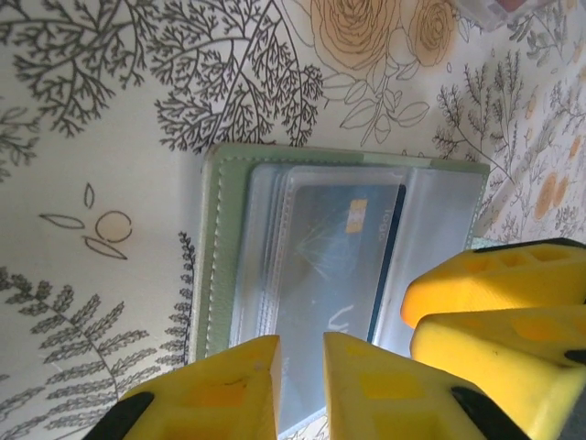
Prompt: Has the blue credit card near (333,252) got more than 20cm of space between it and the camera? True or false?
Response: False

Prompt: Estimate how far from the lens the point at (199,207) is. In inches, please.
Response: ~3.5in

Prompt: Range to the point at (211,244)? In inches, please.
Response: ~3.7in

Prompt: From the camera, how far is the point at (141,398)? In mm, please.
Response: ~63mm

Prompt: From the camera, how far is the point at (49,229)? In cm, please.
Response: ~7.0cm

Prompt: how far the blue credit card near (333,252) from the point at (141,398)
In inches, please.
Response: ~2.9in

